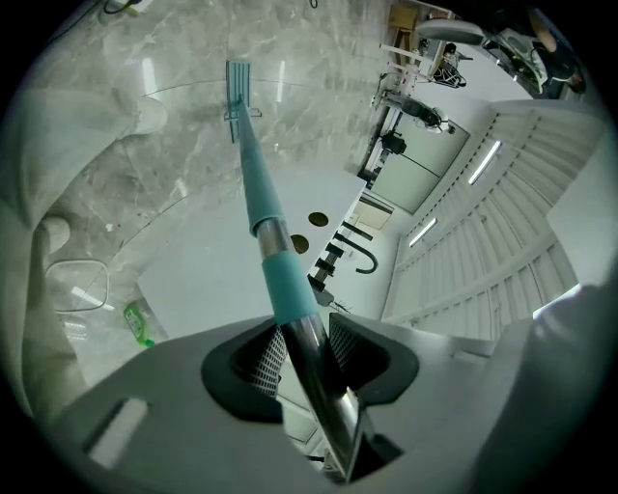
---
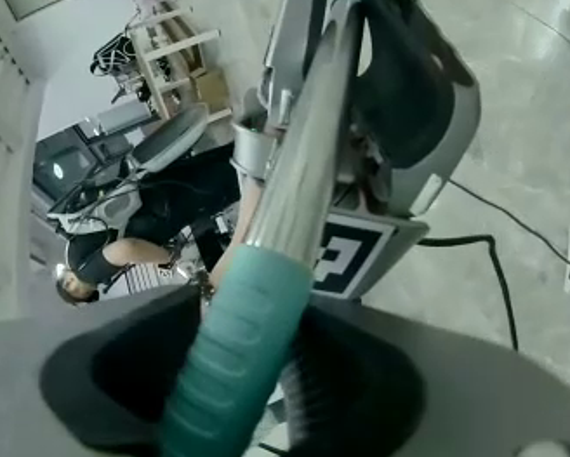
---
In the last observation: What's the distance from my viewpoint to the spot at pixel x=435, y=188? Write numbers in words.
Eleven centimetres
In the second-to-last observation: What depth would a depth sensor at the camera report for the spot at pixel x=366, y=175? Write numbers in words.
Four hundred forty-six centimetres
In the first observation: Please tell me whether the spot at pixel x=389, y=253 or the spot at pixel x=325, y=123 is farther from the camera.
The spot at pixel x=389, y=253
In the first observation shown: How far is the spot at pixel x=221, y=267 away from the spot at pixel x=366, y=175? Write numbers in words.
Five hundred twenty centimetres
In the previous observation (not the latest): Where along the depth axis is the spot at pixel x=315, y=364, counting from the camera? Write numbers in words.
Eight centimetres
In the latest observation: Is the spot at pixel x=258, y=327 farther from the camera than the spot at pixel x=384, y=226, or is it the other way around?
The spot at pixel x=384, y=226
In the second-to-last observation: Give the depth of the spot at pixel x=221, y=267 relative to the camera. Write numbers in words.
Fifty centimetres
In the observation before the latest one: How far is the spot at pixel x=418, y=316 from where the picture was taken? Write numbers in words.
Two hundred thirty-nine centimetres
